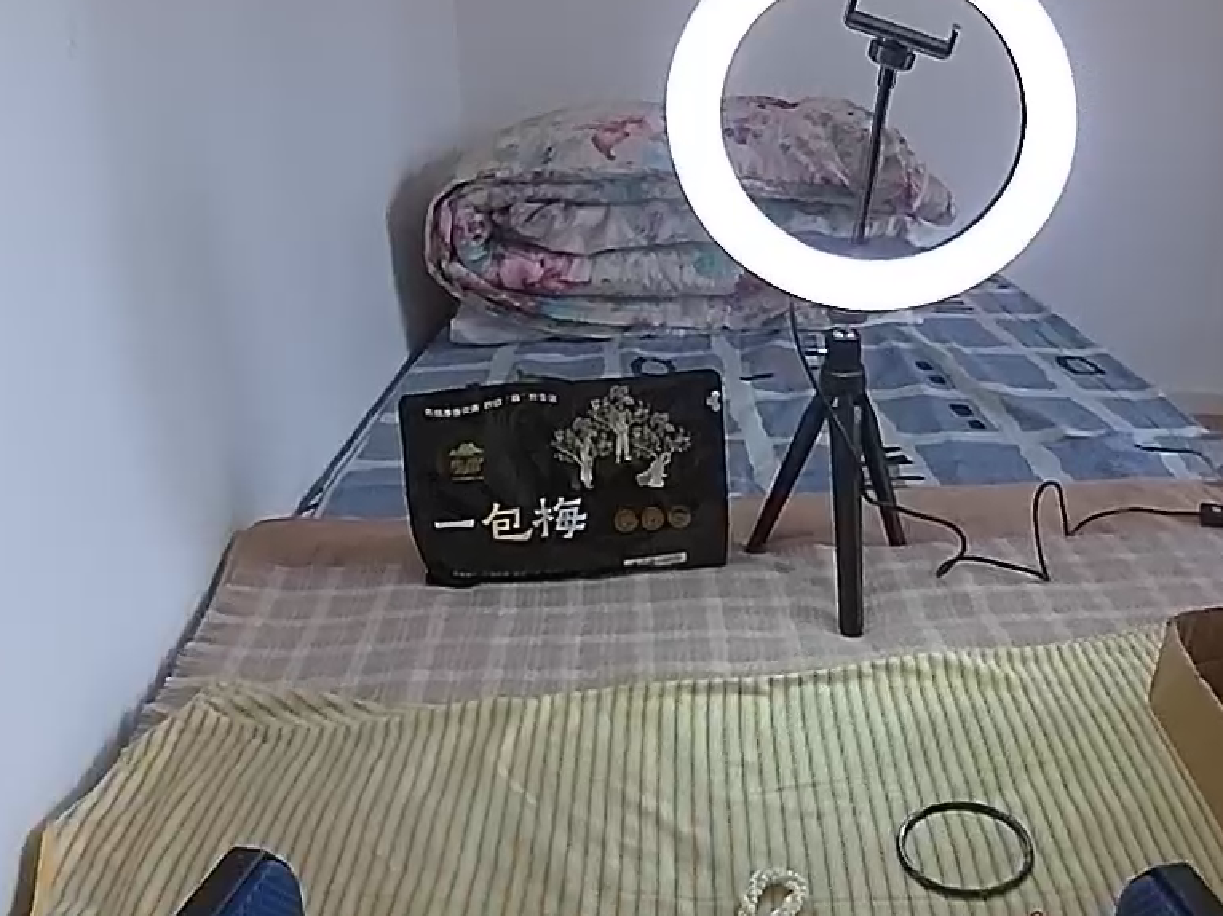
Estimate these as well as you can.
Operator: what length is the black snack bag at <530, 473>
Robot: 23.2cm.
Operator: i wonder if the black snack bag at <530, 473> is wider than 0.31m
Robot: No.
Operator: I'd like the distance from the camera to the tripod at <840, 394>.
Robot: It's 65.6cm away.
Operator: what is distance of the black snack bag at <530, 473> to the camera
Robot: It's about 69.7cm away.
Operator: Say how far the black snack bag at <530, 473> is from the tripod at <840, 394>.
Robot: Around 22.6cm, point to point.
